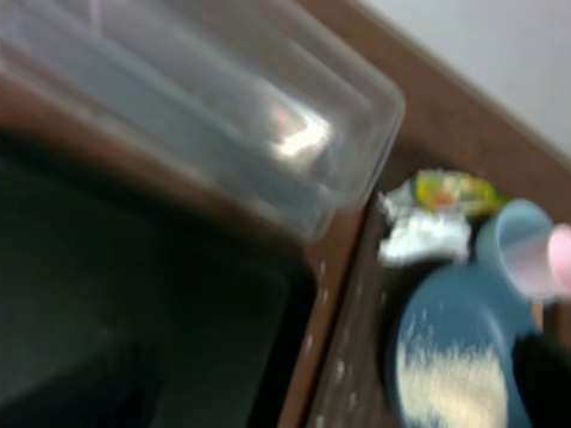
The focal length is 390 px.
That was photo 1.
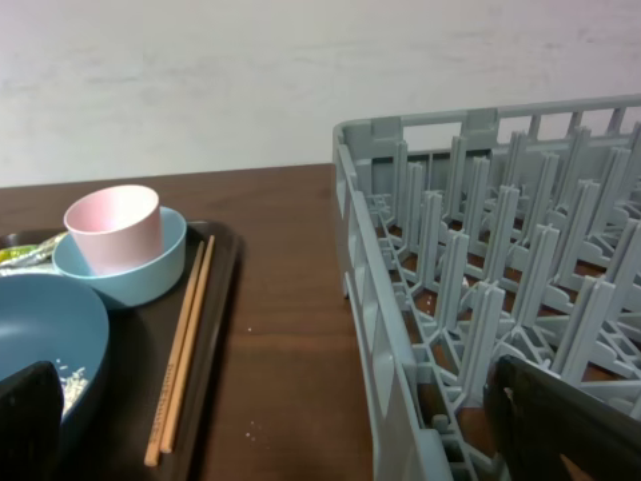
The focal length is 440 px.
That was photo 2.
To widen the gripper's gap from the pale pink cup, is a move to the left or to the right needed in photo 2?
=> right
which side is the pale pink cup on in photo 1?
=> right
